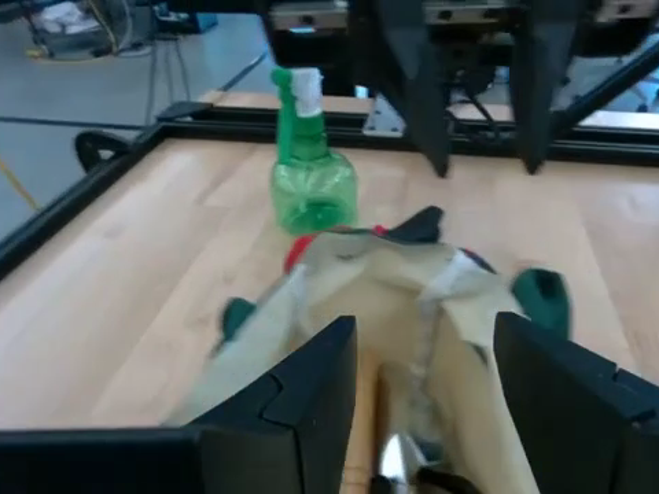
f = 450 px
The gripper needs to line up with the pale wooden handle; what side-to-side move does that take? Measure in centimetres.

2.0 centimetres to the left, more or less.

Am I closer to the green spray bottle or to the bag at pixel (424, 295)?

The bag sits closer.

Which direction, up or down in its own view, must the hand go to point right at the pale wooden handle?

It has to go down to point at the pale wooden handle.

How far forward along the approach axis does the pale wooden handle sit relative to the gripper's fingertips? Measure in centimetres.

It's 7.0 centimetres.

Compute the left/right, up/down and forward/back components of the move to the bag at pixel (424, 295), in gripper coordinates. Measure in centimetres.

In the gripper's own frame, the offset from the fingertips to the bag at pixel (424, 295) is 1.1 centimetres to the right, 4.0 centimetres down and 10.2 centimetres forward.

